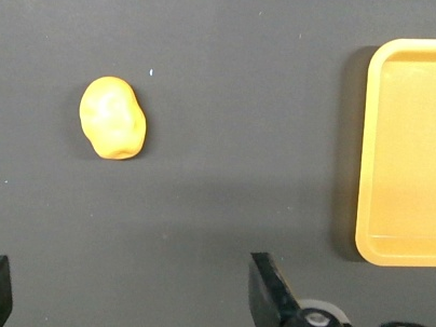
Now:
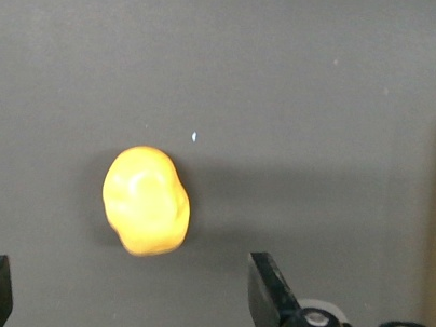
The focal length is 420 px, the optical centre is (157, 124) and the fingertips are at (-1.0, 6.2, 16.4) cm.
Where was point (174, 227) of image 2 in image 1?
[133, 136]
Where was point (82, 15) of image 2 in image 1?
out of view
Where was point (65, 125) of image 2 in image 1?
[51, 64]
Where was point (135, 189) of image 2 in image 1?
[102, 106]
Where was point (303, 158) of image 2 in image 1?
[236, 89]
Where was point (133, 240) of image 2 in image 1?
[102, 147]
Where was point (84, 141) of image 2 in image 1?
[65, 76]
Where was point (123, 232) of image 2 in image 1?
[95, 141]
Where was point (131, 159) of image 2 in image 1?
[100, 85]
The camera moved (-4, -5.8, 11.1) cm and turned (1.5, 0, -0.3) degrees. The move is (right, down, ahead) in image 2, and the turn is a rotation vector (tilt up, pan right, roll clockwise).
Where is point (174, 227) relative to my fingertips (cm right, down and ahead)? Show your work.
Match in image 1: (133, 136)
Lens distortion: small
With the camera's turn undone = (133, 136) rotated by (-1.5, 0, 0.3) degrees = (133, 147)
Shift in y = 147 − 227 = -80 px
Pixels from centre = 147 − 124 = 23 px
Depth = (focal length × move down − pixels from centre × move ahead) / shift = (420 × (-5.8) − 23 × 11.1) / (-80) = (-2436 − 255.3) / (-80) = -2691.3 / (-80) = 33.6 cm
Right of the camera = (x − centre x) × depth / focal length = (174 − 157) × 33.6 / 420 = 1.4 cm
Down from the camera = (y − centre y) × depth / focal length = (227 − 124) × 33.6 / 420 = 8.2 cm
Offset = (right, down, depth) − fingertips = (1.4, 8.2, 33.6) − (-1.0, 6.2, 16.4) = (2.4, 2.0, 17.2) cm
Between the fingers? no
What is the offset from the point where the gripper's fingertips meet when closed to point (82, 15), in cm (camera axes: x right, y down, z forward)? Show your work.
Match in image 1: out of view, so can't triangulate
Depth ≈ 36.1 cm
Right of the camera = (x − centre x) × depth / focal length = (82 − 157) × 36.1 / 420 = -6.4 cm
Down from the camera = (y − centre y) × depth / focal length = (15 − 124) × 36.1 / 420 = -9.4 cm
Offset = (right, down, depth) − fingertips = (-6.4, -9.4, 36.1) − (-1.0, 6.2, 16.4) = (-5.4, -15.6, 19.7) cm
Between the fingers? no
